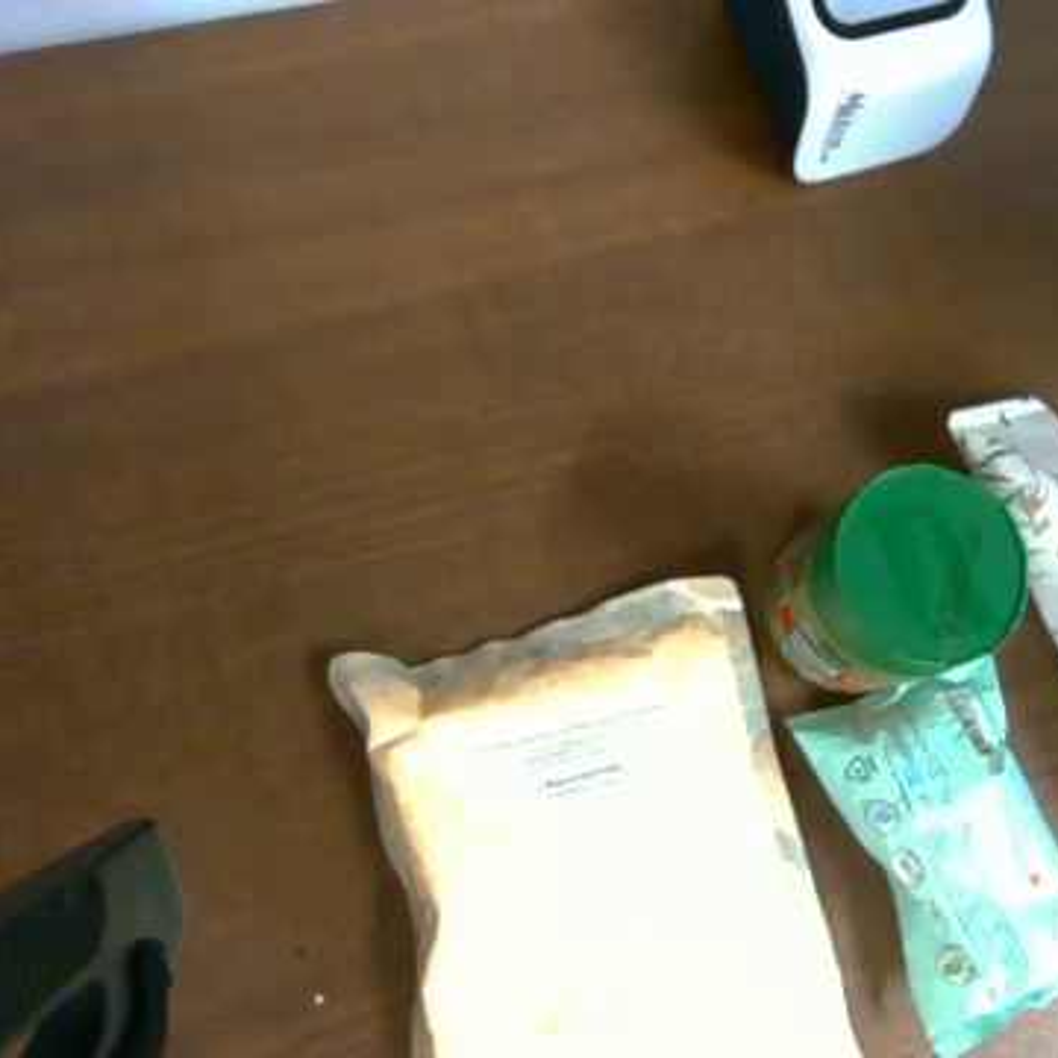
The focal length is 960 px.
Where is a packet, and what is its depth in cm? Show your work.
Position in the image: (583, 797)
Edges: (410, 899), (791, 811)
Apparent size = sqrt((791 - 410)**2 + (899 - 811)**2) = 391 px
Physical size ~ 13.4 cm
Distance from the camera = focal length * physical size / apparent size = 960 * 13.4 / 391 = 32.9 cm
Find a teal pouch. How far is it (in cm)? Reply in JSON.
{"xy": [909, 759], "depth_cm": 33.4}
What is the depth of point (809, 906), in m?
0.338
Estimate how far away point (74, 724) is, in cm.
32.7
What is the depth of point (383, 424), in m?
0.372
